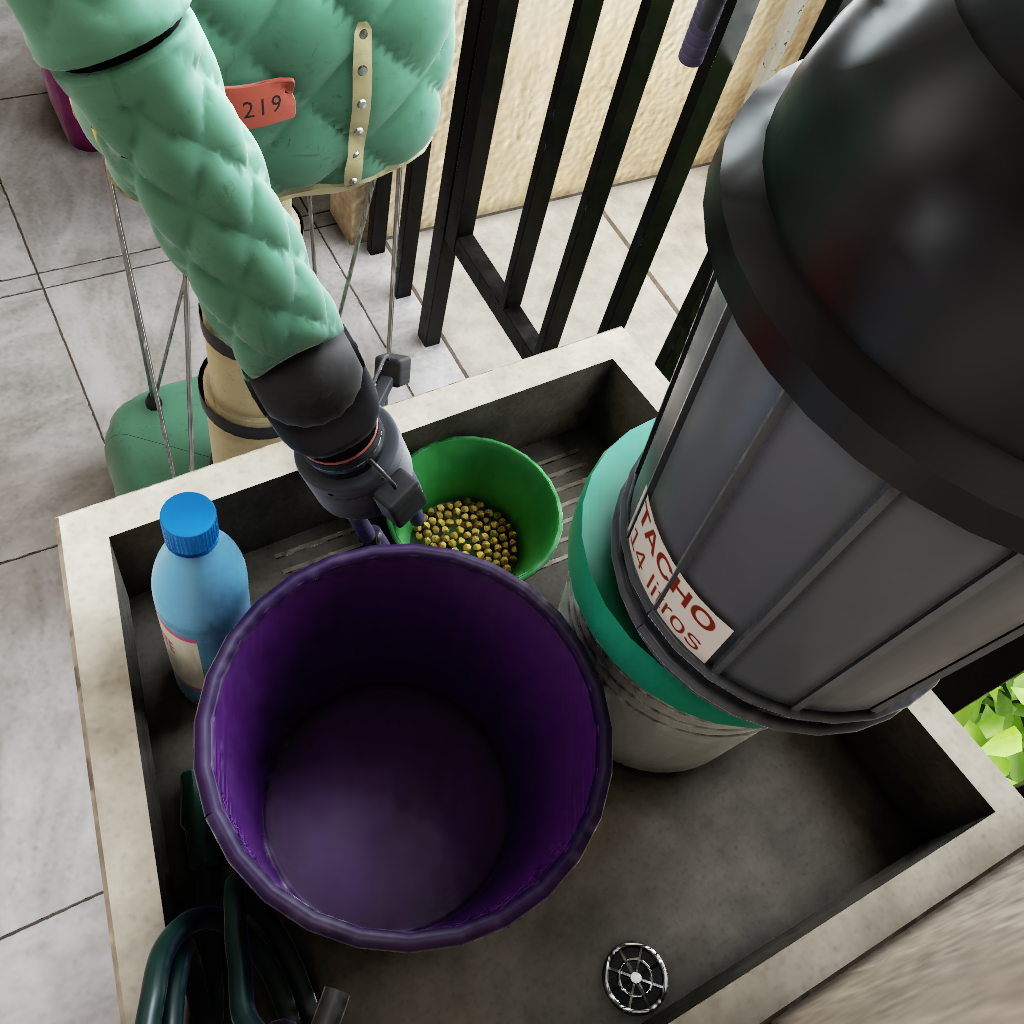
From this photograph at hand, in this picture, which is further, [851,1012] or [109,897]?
[109,897]

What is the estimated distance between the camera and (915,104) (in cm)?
35.0

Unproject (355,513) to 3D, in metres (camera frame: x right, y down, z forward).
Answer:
(-0.122, 0.001, 0.767)

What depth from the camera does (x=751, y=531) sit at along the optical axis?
0.504m

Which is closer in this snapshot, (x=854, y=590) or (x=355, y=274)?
(x=854, y=590)

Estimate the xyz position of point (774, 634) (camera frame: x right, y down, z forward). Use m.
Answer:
(0.147, 0.068, 0.549)

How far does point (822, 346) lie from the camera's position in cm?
38.4

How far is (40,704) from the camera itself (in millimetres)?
1592

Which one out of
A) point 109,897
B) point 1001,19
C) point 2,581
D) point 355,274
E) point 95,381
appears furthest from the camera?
point 355,274

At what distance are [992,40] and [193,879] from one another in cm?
74.5

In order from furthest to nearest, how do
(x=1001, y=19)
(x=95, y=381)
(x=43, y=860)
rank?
(x=95, y=381) → (x=43, y=860) → (x=1001, y=19)

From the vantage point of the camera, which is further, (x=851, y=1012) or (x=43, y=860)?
(x=43, y=860)

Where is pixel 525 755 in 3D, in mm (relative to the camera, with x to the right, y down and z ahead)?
(11, 200, 806)

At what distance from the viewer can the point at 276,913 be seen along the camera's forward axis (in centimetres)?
72.2

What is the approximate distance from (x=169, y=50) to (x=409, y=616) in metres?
0.446

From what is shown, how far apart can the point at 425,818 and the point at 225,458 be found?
85.9 cm

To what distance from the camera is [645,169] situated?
253.7 centimetres

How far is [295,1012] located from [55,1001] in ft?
2.918

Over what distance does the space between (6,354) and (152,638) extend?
1.330 meters

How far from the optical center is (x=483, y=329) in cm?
218.8

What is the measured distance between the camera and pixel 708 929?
817 mm

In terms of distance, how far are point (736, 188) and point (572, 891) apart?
1.964ft

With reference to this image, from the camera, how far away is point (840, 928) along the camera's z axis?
0.727m
